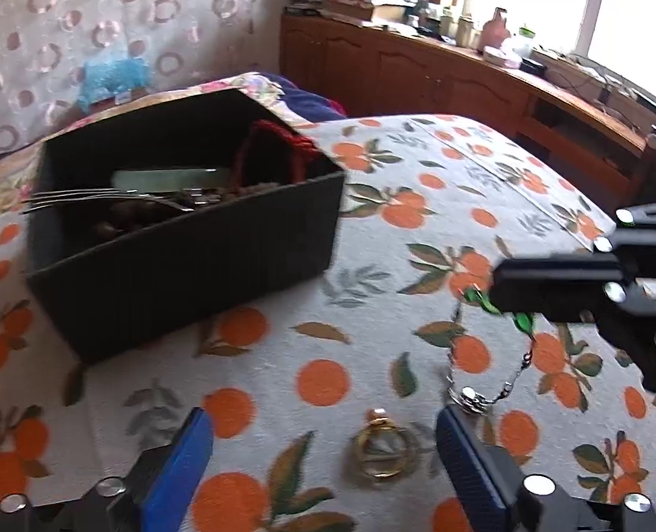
Query: Locate a wooden cabinet with one point.
Result: x=447, y=81
Query: How much distance separates the camera from the black open box near x=182, y=242 (centimeters)?
Result: Roughly 12.2 cm
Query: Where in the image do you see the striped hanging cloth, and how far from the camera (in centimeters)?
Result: No striped hanging cloth in this image
